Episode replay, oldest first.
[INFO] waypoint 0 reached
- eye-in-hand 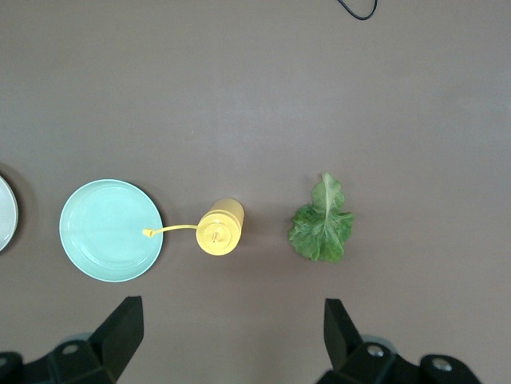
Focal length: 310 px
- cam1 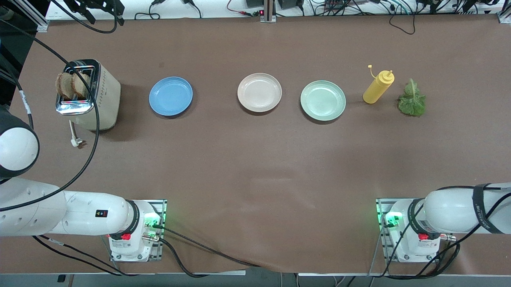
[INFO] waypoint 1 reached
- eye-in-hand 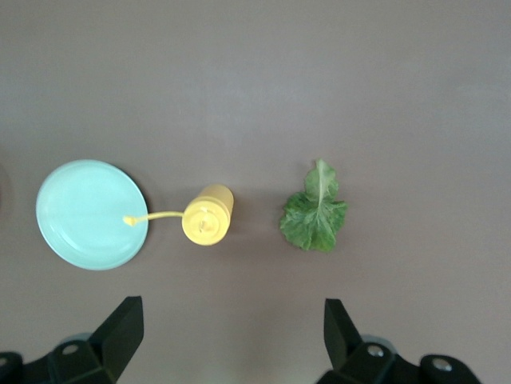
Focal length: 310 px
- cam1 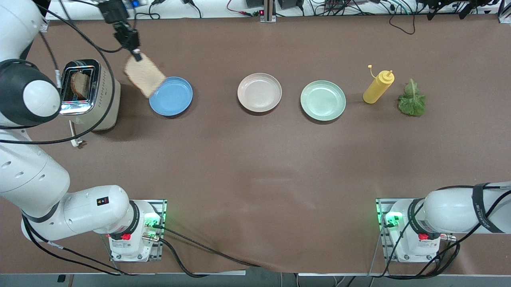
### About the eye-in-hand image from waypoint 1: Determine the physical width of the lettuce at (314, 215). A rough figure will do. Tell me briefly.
Something like 11 centimetres.

